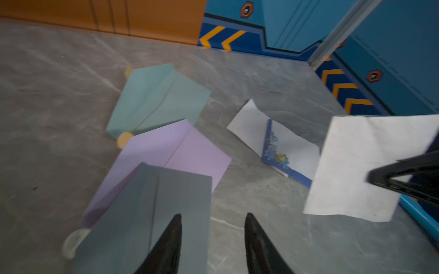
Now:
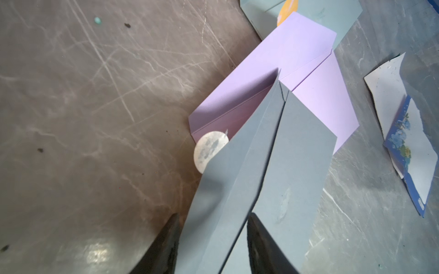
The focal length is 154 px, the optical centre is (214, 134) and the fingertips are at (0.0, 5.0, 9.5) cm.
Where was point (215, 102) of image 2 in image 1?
[103, 200]
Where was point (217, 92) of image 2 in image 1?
[100, 194]
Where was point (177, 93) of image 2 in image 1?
[73, 210]
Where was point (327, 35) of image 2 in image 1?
[182, 124]
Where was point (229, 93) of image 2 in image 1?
[112, 190]
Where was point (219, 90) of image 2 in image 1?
[101, 192]
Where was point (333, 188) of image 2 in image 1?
[222, 213]
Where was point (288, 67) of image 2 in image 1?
[153, 155]
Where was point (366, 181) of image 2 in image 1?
[254, 194]
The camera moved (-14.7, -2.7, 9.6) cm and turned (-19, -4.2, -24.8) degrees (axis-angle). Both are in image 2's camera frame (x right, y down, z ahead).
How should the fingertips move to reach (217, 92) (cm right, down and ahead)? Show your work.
Match in image 1: (100, 194)
Lens distortion: small
With the camera's turn undone = (100, 194) rotated by (19, 4.2, 24.8) degrees = (115, 94)
Parallax in x = 115 − 217 = -102 px
Pixels from centre = 115 − 214 = -99 px
Depth = (focal length × move right − pixels from centre × move ahead) ÷ parallax = (154 × (-14.7) − (-99) × 9.6) ÷ (-102) = (-2263.8 − (-950.4)) ÷ (-102) = -1313.4 ÷ (-102) = 12.9 cm
Right of the camera ≈ 0.2 cm
Down from the camera ≈ -3.3 cm
Offset = (right, down, depth) − fingertips = (0.2, -3.3, 12.9) − (0.0, 5.0, 9.5) = (0.2, -8.3, 3.4) cm
Between the fingers? no
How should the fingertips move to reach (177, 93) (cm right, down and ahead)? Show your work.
Match in image 1: (73, 210)
Lens distortion: small
With the camera's turn undone = (73, 210) rotated by (19, 4.2, 24.8) degrees = (91, 97)
Parallax in x = 91 − 177 = -86 px
Pixels from centre = 91 − 214 = -123 px
Depth = (focal length × move right − pixels from centre × move ahead) ÷ parallax = (154 × (-14.7) − (-123) × 9.6) ÷ (-86) = (-2263.8 − (-1180.8)) ÷ (-86) = -1083 ÷ (-86) = 12.6 cm
Right of the camera ≈ -3.0 cm
Down from the camera ≈ -3.2 cm
Offset = (right, down, depth) − fingertips = (-3.0, -3.2, 12.6) − (0.0, 5.0, 9.5) = (-3.0, -8.2, 3.1) cm
Between the fingers? no
